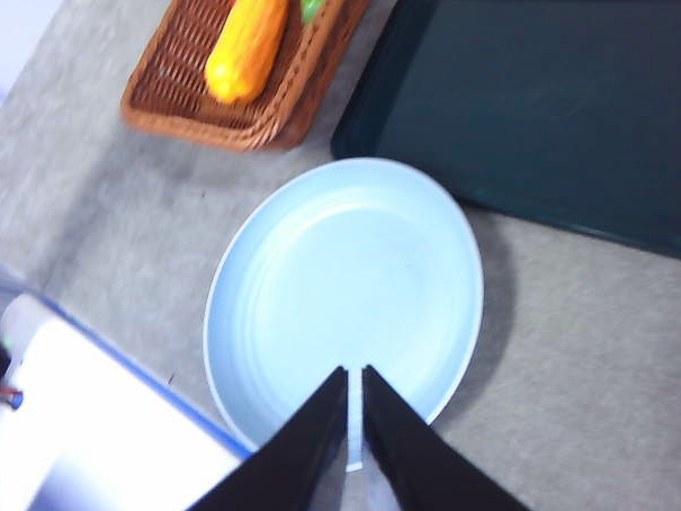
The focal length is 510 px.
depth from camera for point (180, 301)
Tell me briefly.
421 mm, roughly.

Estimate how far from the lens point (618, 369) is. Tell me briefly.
Point (618, 369) sits about 246 mm away.

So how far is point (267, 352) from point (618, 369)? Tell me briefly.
~218 mm

